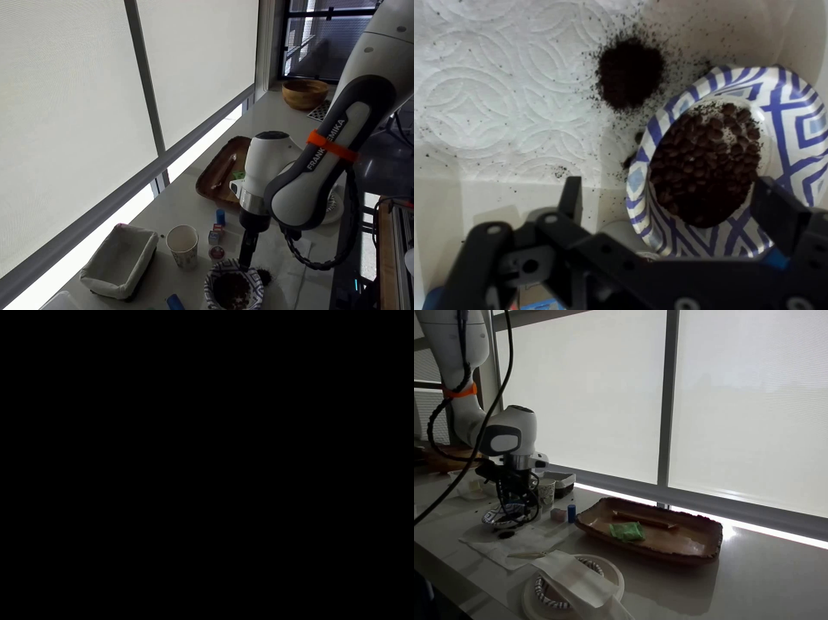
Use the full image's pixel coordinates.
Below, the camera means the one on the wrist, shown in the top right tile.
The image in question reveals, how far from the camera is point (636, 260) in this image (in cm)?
8.7

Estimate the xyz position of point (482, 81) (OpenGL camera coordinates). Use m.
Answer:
(-0.080, 0.043, -0.180)

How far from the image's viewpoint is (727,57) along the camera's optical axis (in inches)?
8.47

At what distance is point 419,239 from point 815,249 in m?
0.230

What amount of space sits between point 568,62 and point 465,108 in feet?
0.221

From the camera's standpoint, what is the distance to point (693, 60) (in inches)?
8.27

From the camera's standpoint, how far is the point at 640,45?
19.7cm

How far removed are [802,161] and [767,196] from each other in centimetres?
10.8

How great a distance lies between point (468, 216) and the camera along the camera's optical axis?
21.4 centimetres

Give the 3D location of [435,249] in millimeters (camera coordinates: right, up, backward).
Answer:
(-131, -67, -217)

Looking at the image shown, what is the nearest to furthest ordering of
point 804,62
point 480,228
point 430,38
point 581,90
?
point 480,228
point 430,38
point 581,90
point 804,62

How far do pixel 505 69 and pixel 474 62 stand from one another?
0.017 metres

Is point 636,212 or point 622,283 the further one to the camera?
point 636,212

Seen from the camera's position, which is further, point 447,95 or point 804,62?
point 804,62

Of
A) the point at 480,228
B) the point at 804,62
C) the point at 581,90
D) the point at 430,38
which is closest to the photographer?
the point at 480,228

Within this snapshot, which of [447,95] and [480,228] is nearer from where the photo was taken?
[480,228]

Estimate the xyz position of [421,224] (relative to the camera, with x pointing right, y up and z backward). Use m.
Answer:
(-0.134, -0.047, -0.207)

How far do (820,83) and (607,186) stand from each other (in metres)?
0.179

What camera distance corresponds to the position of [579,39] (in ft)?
0.609

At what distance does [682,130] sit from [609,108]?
53mm

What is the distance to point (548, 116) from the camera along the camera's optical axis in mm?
200

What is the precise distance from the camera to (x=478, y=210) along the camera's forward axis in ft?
0.702

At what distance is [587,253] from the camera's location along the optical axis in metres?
0.088
